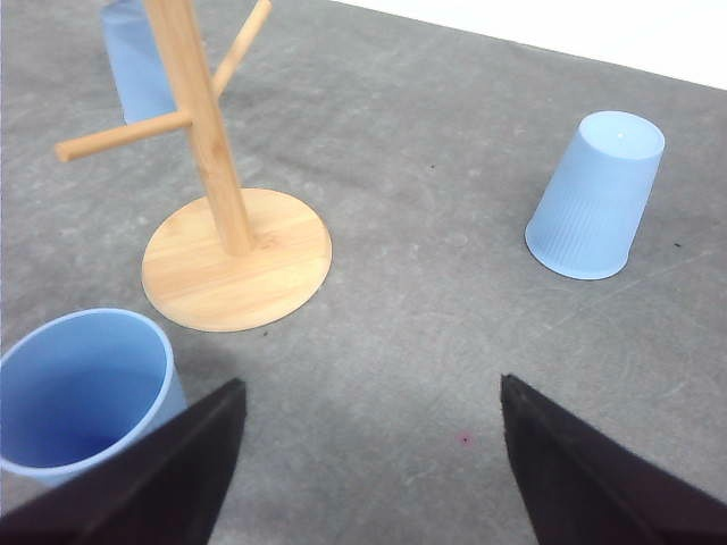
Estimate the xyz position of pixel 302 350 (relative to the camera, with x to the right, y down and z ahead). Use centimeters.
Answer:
(-5.0, 5.7, 36.7)

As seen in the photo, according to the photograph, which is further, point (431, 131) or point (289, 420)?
point (431, 131)

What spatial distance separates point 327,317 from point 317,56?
40.2cm

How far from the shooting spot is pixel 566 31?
641 mm

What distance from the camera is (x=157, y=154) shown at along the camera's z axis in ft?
1.69

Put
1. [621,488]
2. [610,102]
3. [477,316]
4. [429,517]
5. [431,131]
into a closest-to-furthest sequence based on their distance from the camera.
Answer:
1. [621,488]
2. [429,517]
3. [477,316]
4. [431,131]
5. [610,102]

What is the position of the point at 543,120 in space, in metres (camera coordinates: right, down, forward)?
(0.183, -0.162, 0.555)

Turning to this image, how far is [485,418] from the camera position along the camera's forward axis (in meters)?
0.33

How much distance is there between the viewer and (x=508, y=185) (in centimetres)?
48.6

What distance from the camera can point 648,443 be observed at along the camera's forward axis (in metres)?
0.32

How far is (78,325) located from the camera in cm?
25.4

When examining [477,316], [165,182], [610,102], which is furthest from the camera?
[610,102]

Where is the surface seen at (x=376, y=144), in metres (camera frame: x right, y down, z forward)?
(0.003, -0.130, 0.527)

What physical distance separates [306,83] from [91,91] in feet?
0.80

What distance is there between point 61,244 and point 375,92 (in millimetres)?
358

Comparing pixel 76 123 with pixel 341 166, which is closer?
pixel 341 166

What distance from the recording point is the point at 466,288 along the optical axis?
1.325ft

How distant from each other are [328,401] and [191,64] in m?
0.22

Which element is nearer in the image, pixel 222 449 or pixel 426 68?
pixel 222 449

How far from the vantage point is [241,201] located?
36.8cm

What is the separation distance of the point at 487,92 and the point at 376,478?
0.45 m

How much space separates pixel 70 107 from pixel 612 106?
1.963 feet

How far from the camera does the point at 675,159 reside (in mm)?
512
